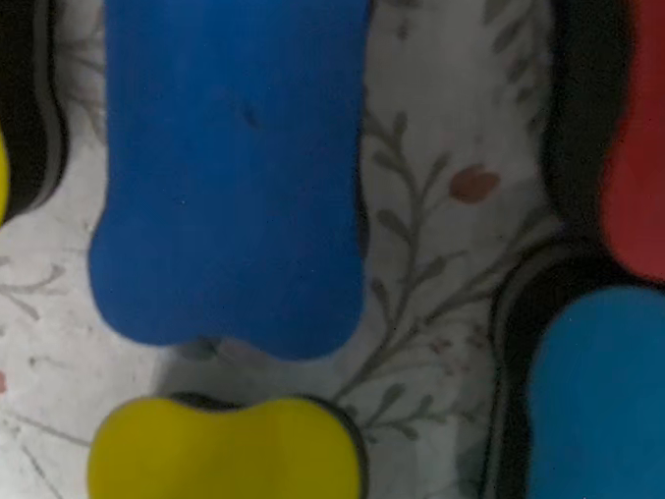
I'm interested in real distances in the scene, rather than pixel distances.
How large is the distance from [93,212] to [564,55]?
0.229ft

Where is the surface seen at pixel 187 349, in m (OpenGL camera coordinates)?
(-0.025, -0.015, -0.107)

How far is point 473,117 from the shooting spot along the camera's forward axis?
0.097 metres

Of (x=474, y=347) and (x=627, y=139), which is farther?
(x=474, y=347)

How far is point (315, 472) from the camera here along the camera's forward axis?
86 mm

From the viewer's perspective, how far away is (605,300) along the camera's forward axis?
86 mm

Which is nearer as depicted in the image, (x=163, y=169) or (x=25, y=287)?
(x=163, y=169)

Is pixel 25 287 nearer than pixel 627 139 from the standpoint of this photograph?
No

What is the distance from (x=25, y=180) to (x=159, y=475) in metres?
0.041

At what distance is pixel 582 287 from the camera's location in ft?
0.291

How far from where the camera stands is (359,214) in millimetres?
82

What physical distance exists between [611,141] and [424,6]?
3.0cm

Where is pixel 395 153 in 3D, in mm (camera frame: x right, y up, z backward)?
(8, 13, -98)

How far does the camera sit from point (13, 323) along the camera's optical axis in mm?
106

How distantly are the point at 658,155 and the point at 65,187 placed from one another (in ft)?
0.262

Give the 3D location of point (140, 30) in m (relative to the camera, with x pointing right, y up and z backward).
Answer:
(-0.022, 0.023, -0.071)

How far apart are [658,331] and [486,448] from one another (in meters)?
0.036

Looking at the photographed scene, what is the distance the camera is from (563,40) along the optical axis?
0.089m

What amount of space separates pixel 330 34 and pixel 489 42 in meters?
0.031

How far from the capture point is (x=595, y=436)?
9.1 cm

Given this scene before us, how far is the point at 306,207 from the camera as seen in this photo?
7.8 centimetres
